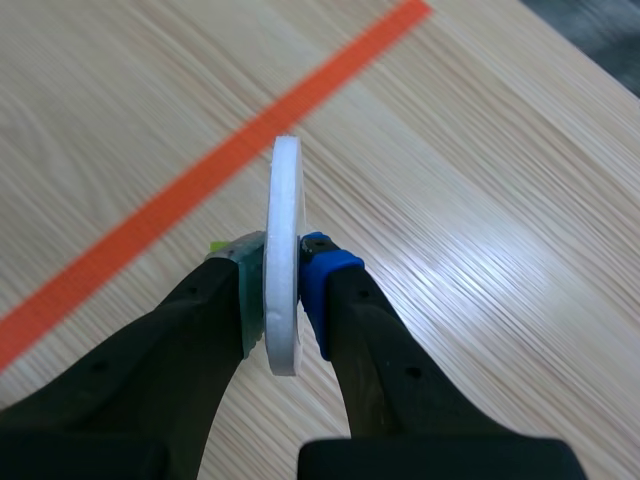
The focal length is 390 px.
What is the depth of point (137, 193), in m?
0.21
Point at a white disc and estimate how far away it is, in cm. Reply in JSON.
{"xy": [285, 217], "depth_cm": 9.8}
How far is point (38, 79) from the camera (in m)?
0.22
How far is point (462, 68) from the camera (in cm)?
27.5
